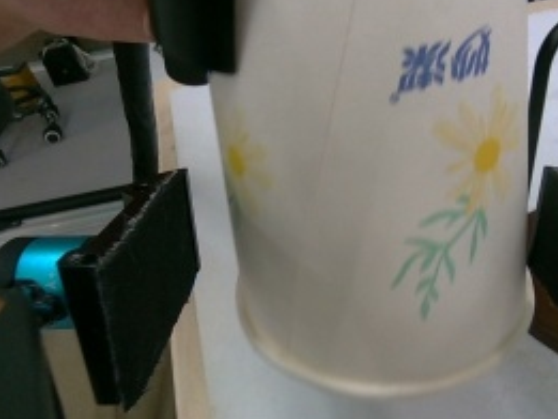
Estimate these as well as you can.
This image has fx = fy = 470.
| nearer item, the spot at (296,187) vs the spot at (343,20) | the spot at (343,20) |
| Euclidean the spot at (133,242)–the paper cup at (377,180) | 0.04m |
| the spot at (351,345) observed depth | 0.09m |
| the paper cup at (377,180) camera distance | 0.07m |
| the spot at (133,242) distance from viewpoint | 0.08m |
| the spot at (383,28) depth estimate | 0.06m |
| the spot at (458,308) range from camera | 0.08m |
